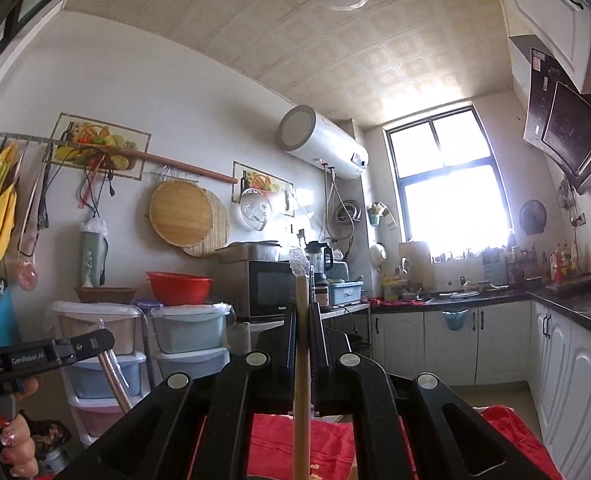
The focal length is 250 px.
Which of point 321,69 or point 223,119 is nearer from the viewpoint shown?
point 223,119

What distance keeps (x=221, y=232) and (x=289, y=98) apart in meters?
1.565

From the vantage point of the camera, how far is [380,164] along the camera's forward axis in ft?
8.357

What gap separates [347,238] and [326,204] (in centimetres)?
36.4

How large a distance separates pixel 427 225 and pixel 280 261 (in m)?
1.685

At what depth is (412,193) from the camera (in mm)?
2376

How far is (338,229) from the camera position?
2.281 metres

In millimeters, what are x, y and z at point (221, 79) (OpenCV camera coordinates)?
(-571, -1241, 1593)

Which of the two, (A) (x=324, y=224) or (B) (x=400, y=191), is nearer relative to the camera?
(A) (x=324, y=224)

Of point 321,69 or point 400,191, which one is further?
point 400,191

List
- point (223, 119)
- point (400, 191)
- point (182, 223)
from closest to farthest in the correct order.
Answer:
point (182, 223), point (223, 119), point (400, 191)

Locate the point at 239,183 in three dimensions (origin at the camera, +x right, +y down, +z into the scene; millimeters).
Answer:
(-361, -367, 1583)

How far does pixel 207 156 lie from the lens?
142.1cm

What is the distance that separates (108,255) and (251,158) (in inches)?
45.06

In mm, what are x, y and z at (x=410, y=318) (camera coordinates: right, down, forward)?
(824, 562, 1611)

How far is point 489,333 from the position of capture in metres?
1.202

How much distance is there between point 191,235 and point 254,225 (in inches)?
17.52

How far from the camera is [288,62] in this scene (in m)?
1.684

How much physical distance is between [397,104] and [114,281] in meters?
2.799

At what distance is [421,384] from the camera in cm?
6.8

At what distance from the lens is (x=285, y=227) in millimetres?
1837

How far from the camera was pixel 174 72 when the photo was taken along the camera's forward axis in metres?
1.292

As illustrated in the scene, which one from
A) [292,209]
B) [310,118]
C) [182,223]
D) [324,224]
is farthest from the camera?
[324,224]
